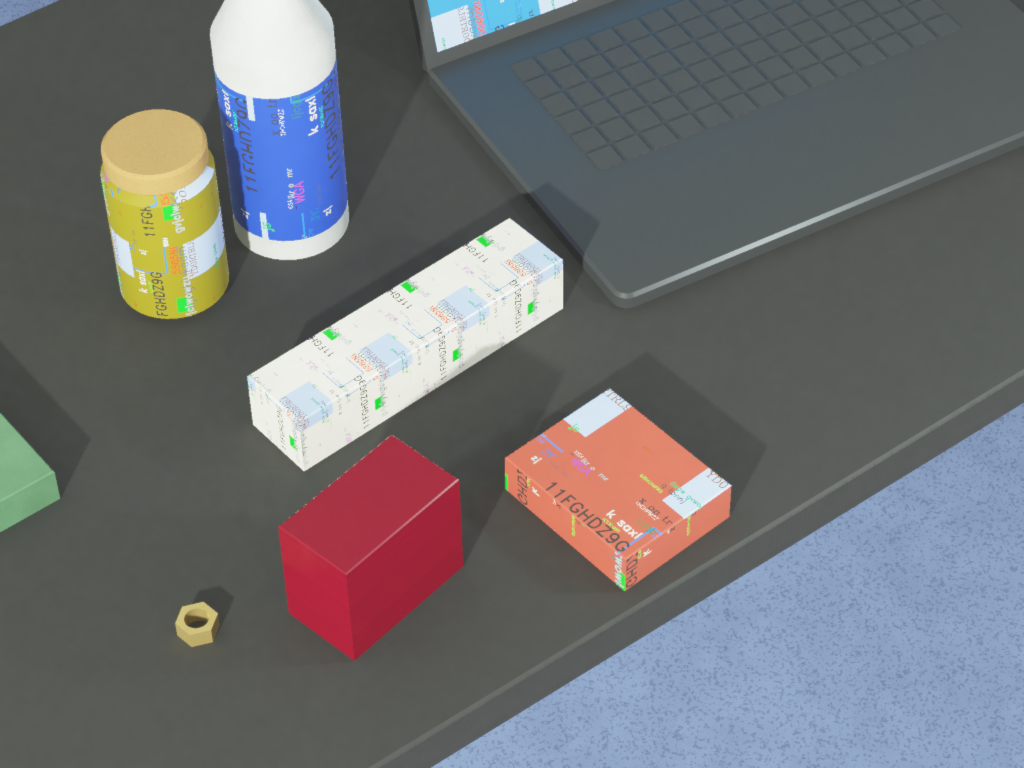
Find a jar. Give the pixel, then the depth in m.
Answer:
[164, 214], 1.456 m

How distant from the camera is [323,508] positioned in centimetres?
133.1

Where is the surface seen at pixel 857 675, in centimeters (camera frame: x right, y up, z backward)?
(31.9, -26.9, -245.6)

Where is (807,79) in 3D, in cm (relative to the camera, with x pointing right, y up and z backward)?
(18.2, 18.8, -163.8)

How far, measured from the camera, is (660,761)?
7.852 feet

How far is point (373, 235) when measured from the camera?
5.143 ft

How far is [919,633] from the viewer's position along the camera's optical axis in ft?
8.162

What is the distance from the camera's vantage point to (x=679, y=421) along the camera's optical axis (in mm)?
1462

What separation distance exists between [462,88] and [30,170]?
0.268 metres

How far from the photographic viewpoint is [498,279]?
1.483 m

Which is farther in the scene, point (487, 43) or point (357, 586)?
point (487, 43)

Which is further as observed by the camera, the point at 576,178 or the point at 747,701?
the point at 747,701

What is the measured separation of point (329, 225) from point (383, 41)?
190 mm

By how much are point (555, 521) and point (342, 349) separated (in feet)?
0.505

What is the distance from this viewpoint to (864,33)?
1669 millimetres

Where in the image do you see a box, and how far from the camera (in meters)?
[405, 343], 1.450 meters

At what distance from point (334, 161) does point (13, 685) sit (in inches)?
14.33

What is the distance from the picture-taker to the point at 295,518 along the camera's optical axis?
1.326 meters

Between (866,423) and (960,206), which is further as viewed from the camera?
(960,206)
